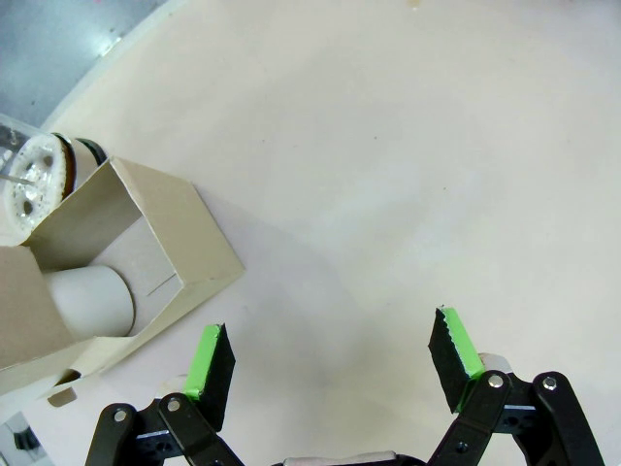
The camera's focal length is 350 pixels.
Prompt: Which has more distance from the camera: point (391, 360) or point (154, 99)? Reply in plain English.
Response: Point (154, 99).

Prompt: What's the camera's distance to point (260, 321)? Report lengths in millimeters. Reply in plain English.
Response: About 242 mm from the camera.

Prompt: How far does the camera sit from point (383, 394)? Report lengths in millimeters. Reply in plain English.
Response: Looks like 226 mm.

Prompt: Distance of point (68, 282) from the lens? Report lengths in millimeters. Reply in plain English.
Response: It's 202 mm away.

